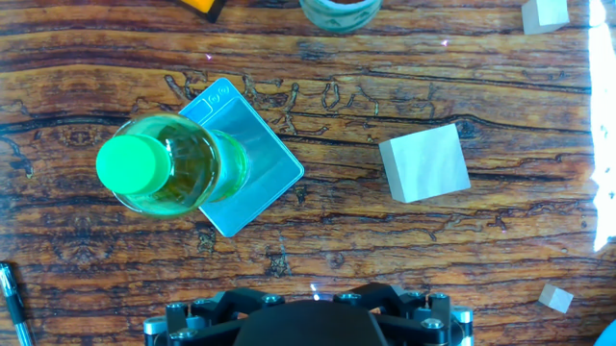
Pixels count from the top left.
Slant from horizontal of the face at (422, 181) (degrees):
3
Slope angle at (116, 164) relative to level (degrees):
4
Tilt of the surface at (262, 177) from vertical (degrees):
87
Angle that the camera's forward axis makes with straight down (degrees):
0
